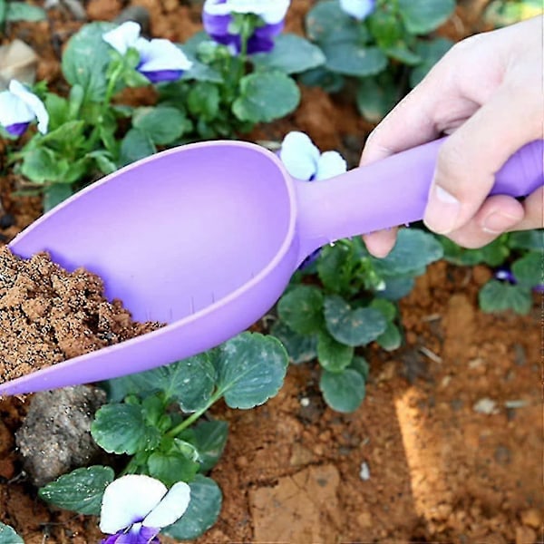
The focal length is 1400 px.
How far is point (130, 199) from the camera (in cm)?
60.1
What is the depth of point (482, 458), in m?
0.706
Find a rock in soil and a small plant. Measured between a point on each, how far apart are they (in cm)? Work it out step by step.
Rock in soil: at (59, 432), depth ≈ 61.3 cm
Small plant: at (344, 294), depth ≈ 70.4 cm
Offset in the image plane ≈ 14.2 cm
Depth offset = 70.4 − 61.3 = 9.1 cm
Straight-line distance = √(offset in the image plane² + depth offset²) = √(14.2² + 9.1²) = 16.9 cm
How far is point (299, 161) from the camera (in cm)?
64.7
